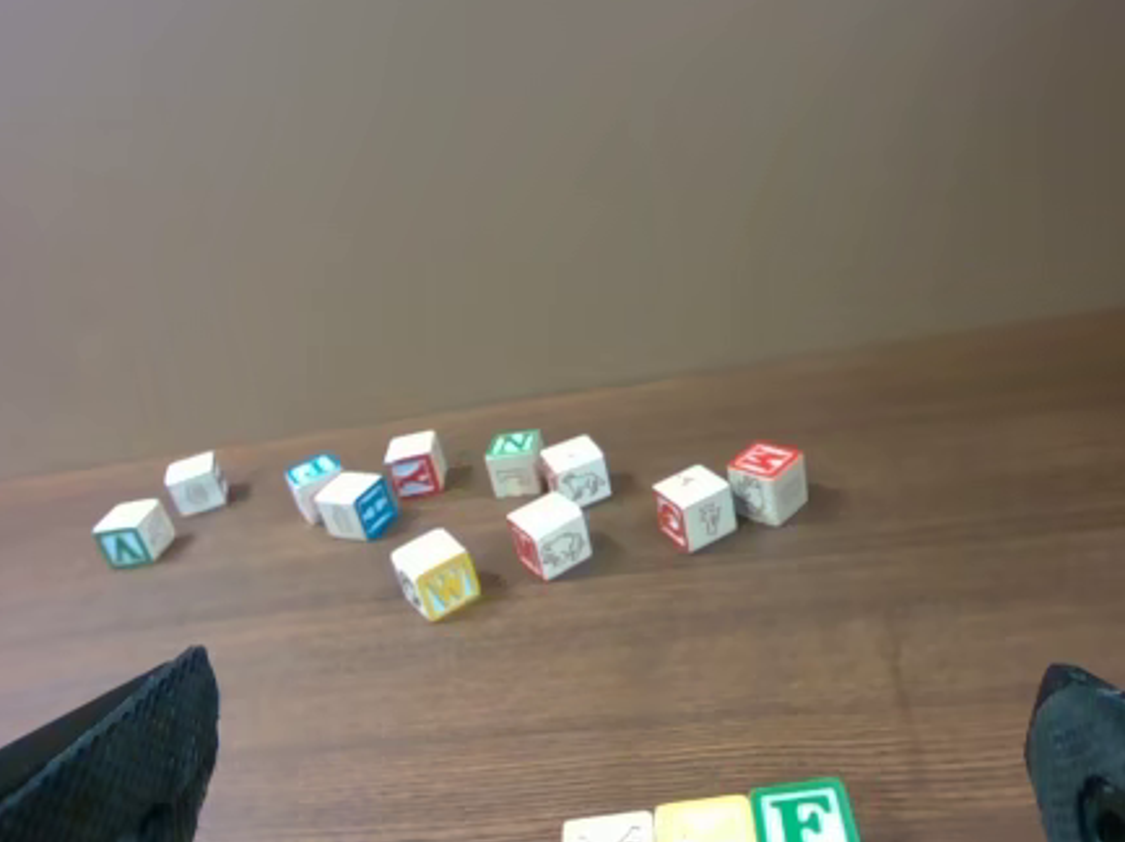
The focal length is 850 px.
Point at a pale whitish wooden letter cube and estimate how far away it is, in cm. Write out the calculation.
Position in the image: (692, 497)
Edges: (661, 524), (729, 490)
Size in the image = √((729 − 661)² + (524 − 490)²) = 76 px
Actual size ≈ 4.0 cm
Distance from the camera = focal length × actual size ÷ size in the image = 850 × 4.0 ÷ 76 = 44.7 cm
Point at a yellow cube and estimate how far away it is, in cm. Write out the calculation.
Position in the image: (702, 827)
Edges: (656, 830), (752, 830)
Size in the image = 752 − 656 = 96 px
Actual size ≈ 2.9 cm
Distance from the camera = focal length × actual size ÷ size in the image = 850 × 2.9 ÷ 96 = 25.7 cm
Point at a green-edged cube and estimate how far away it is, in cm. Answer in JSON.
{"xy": [801, 812], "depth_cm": 25.5}
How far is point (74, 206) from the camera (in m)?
0.602
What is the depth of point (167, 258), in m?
0.617
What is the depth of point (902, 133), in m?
0.557
